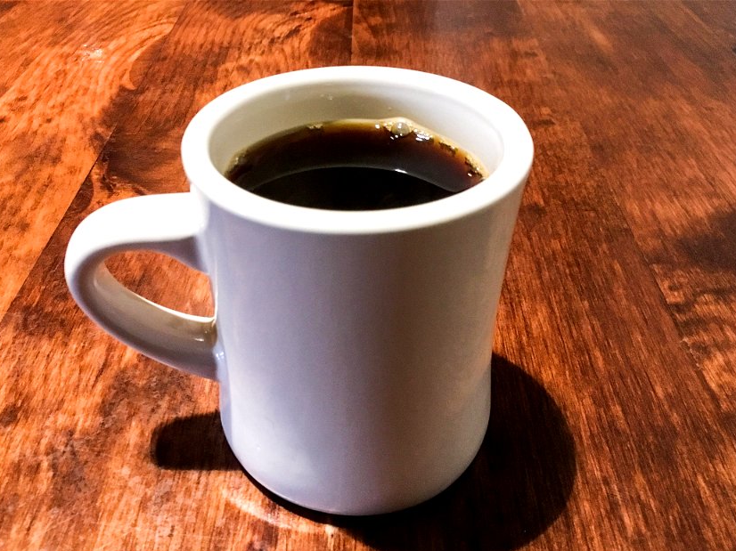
What does the mug handle seen at (128, 306) measure across?
(A) 7.1 cm (B) 3.3 cm
Answer: (B) 3.3 cm
Sanity check: how long is the mug rim really?
(A) 15.9 cm (B) 8.1 cm
Answer: (B) 8.1 cm
Which would the camera see as farther away: the mug rim or the mug handle seen at (128, 306)?
(A) the mug rim (B) the mug handle
Answer: (B) the mug handle
How far is the mug rim seen at (365, 218) to the mug handle seen at (128, 306)?
(A) 15.1 cm (B) 4.2 cm (C) 8.0 cm (D) 2.2 cm
Answer: (C) 8.0 cm
